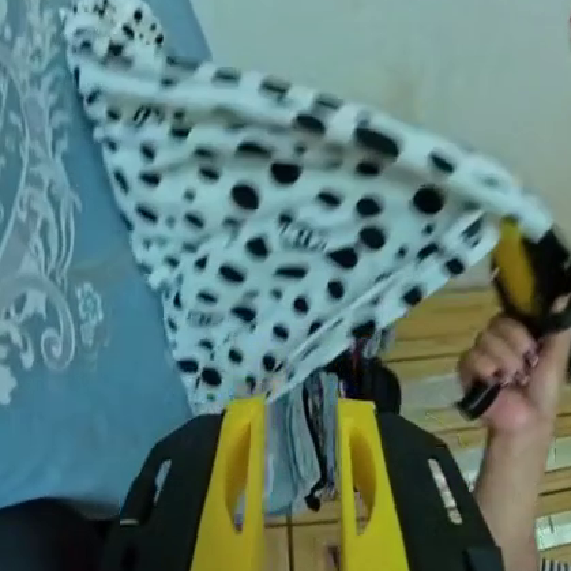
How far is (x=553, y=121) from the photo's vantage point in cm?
160.9

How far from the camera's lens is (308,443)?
5.515 ft

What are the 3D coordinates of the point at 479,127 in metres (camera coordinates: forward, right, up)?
(1.700, 0.892, 0.819)

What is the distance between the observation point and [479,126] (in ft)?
5.571

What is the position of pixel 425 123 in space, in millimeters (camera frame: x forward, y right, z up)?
(1701, 623, 787)

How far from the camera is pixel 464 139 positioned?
1772 mm

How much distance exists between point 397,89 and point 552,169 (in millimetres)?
1055

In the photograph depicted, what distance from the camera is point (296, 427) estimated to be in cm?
171.5

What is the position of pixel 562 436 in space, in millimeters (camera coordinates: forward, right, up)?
(2232, 2078, -961)

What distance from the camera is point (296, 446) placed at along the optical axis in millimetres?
1667

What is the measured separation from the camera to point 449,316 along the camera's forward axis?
2.780 metres

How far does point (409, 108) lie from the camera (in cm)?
163.8

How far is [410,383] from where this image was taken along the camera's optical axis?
8.361 ft
